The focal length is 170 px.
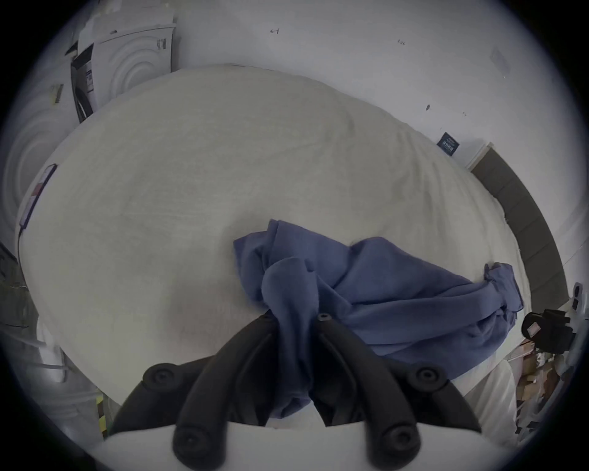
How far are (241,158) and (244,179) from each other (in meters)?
0.04

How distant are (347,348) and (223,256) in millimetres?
103

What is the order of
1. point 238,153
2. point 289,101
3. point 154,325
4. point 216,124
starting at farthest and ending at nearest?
point 289,101, point 216,124, point 238,153, point 154,325

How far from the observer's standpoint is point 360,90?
71.4cm

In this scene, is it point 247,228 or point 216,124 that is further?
point 216,124

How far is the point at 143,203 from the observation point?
125 millimetres

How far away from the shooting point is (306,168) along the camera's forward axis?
0.20 metres

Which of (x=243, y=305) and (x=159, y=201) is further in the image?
(x=159, y=201)

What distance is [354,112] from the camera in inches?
16.15

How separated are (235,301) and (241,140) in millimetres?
194

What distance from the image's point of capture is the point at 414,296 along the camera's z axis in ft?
0.48

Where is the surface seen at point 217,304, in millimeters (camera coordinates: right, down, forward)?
(-53, 46, 106)

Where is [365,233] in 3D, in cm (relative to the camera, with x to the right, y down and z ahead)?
(7.2, -0.3, 16.7)

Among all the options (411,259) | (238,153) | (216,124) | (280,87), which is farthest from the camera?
(280,87)

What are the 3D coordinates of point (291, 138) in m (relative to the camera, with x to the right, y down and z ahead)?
(-0.004, -0.141, 0.227)

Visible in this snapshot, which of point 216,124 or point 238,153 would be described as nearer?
point 238,153

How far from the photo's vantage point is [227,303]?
0.355ft

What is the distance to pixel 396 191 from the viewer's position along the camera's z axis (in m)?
0.23

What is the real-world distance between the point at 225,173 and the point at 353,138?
9.73 inches

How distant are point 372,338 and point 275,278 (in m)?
0.09

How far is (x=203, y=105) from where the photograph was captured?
24.3 centimetres

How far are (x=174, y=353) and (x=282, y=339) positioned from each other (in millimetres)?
77

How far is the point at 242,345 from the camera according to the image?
0.209 feet
